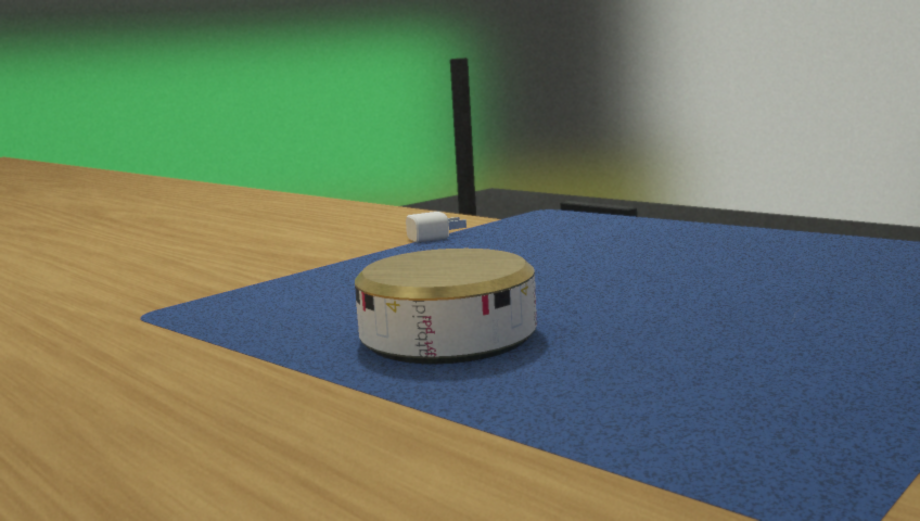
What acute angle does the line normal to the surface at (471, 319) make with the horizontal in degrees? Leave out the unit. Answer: 0
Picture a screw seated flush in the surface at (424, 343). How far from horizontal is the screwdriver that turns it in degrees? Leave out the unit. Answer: 0
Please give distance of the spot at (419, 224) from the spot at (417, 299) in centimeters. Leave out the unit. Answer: 26.6
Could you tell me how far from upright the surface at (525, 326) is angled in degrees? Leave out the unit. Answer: 0
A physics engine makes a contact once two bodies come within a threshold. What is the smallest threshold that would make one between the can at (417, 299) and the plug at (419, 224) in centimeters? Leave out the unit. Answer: 18.2
